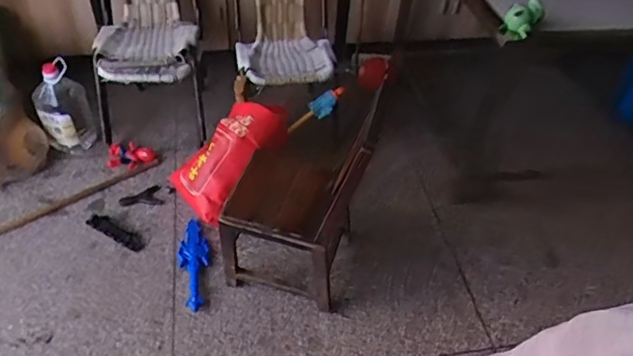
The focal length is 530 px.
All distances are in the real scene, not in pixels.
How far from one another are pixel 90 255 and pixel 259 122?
2.203 feet

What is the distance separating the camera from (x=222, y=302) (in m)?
1.553

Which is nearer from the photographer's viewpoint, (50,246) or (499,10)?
(50,246)

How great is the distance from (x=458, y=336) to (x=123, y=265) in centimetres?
103.2

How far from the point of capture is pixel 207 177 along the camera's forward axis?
1657mm

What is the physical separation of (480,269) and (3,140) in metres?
1.634

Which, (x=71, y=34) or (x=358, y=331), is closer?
(x=358, y=331)

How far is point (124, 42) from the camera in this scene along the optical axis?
1.831 m

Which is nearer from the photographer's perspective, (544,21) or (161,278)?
(544,21)

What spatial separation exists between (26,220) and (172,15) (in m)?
0.885

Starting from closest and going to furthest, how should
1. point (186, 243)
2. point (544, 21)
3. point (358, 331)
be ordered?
point (544, 21) < point (358, 331) < point (186, 243)

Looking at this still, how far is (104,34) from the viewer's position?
1.846m

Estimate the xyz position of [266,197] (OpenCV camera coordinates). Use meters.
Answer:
(-0.152, 0.061, 1.602)

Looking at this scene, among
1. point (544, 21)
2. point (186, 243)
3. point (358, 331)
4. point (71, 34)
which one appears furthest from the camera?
point (71, 34)

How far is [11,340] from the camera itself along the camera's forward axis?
1.435 meters

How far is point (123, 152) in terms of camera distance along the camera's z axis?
1.915 m

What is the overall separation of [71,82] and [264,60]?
68.3 cm

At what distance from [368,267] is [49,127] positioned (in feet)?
3.996

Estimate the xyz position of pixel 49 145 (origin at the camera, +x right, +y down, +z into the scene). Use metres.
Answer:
(-0.956, -0.117, 1.883)

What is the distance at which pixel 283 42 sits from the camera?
6.541 feet

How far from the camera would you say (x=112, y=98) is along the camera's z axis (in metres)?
2.164

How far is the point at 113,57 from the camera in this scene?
1.777m

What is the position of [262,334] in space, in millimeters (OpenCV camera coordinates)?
(-155, 444, 1492)
